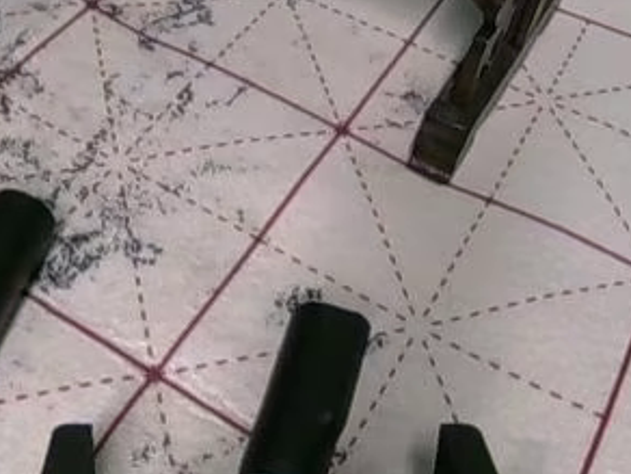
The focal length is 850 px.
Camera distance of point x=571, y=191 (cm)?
Roughly 26.4 cm.
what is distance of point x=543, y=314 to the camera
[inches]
Roughly 9.3 in.
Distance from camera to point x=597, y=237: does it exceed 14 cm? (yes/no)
Yes.
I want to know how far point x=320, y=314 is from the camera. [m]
Roughly 0.207 m.
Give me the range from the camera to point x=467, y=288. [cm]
Roughly 23.9 cm.
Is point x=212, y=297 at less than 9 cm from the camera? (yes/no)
No.
